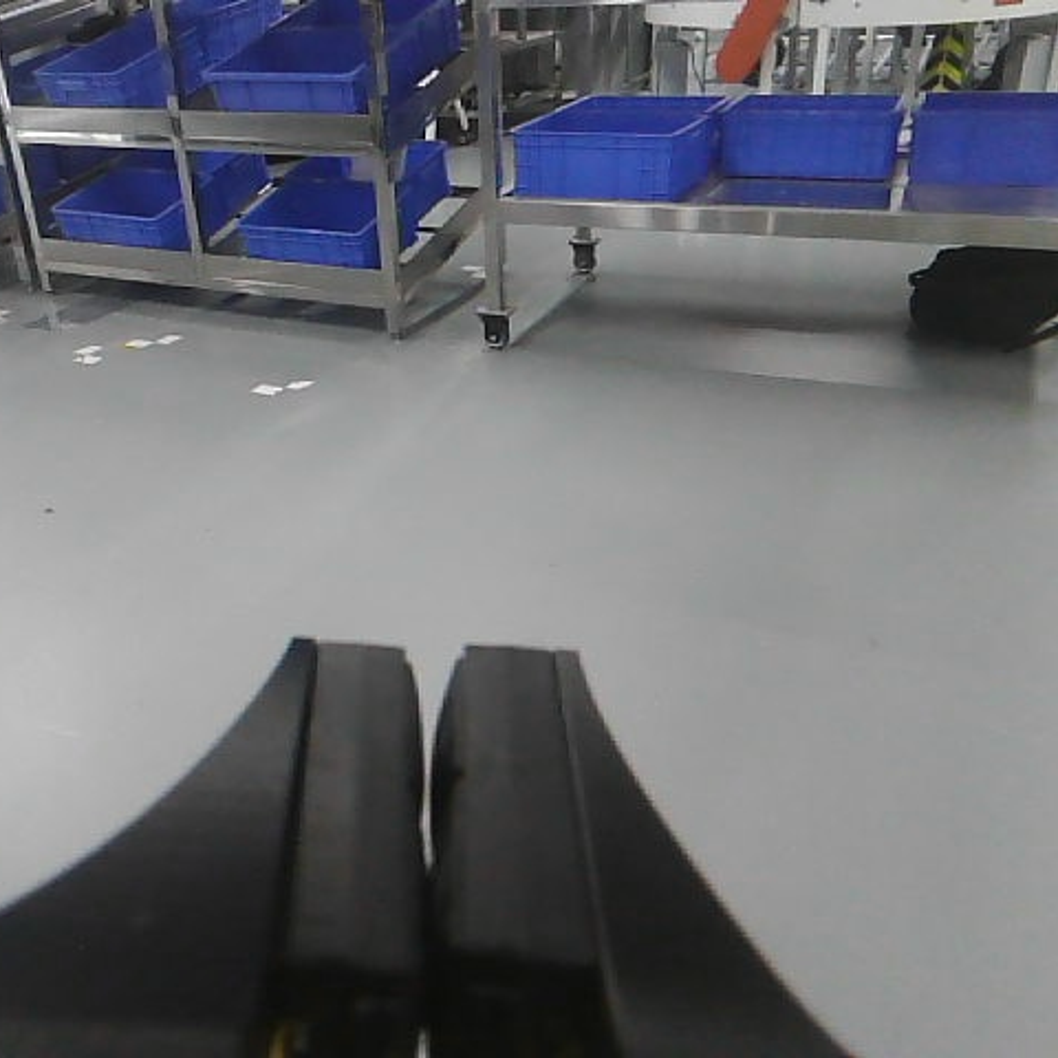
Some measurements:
Set the gripper width for the low crate seen at (790, 137): how wide is it? around 0.20m
